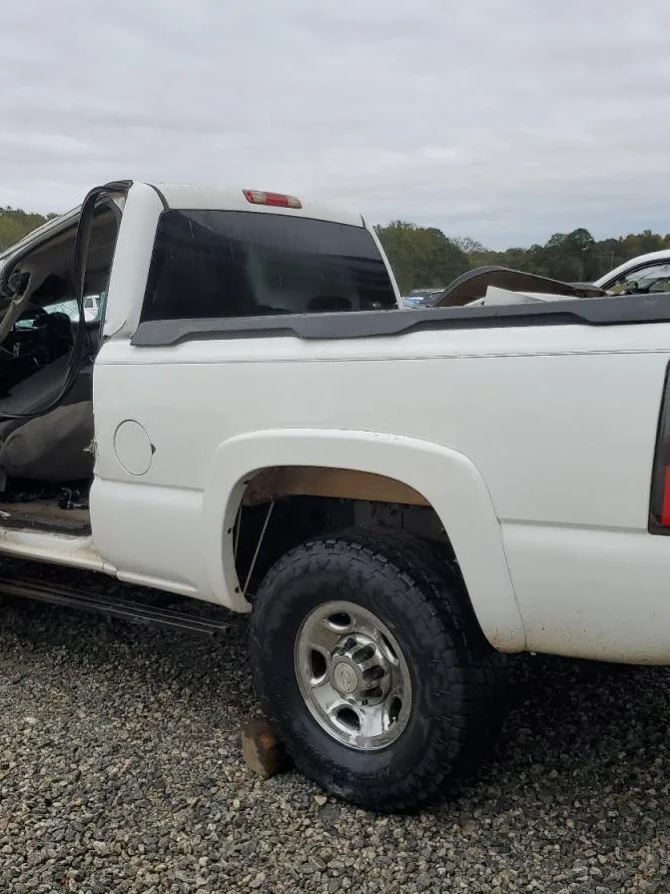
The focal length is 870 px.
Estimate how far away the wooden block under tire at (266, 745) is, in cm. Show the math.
Endpoints: (245, 724), (276, 775)
Actual size ≈ 20.7 cm
Size in the image = √((276 − 245)² + (775 − 724)²) = 60 px
Depth = focal length × actual size ÷ size in the image = 870 × 20.7 ÷ 60 = 300.1 cm
